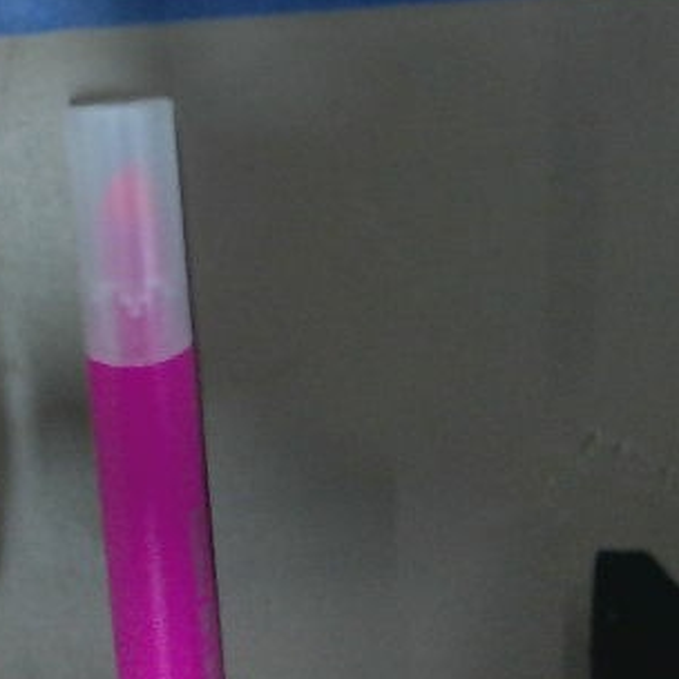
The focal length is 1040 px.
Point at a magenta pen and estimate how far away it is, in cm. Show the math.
Pixel: (146, 403)
Edges: (95, 426), (199, 417)
Apparent size = √((199 - 95)² + (426 - 417)²) = 104 px
True size ≈ 1.6 cm
Distance from the camera = focal length × true size / apparent size = 1040 × 1.6 / 104 = 16.0 cm
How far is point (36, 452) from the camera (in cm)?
16.0
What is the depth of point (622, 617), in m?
0.135
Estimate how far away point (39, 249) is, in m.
0.155
